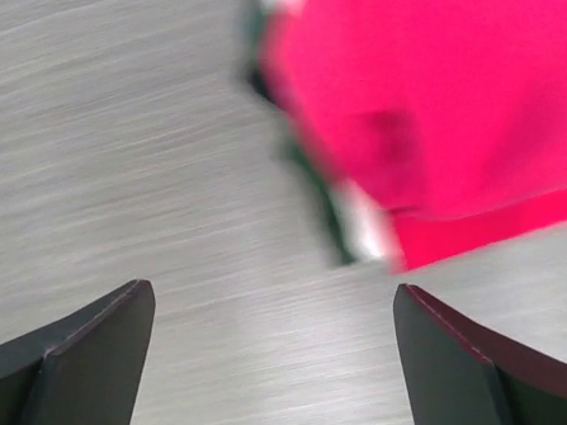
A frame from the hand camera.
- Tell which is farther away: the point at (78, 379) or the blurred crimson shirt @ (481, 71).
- The blurred crimson shirt @ (481, 71), I'd say.
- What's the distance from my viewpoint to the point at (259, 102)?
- 33.0 centimetres.
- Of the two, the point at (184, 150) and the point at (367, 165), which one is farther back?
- The point at (184, 150), by depth.
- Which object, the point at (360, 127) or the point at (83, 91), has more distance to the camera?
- The point at (83, 91) is more distant.
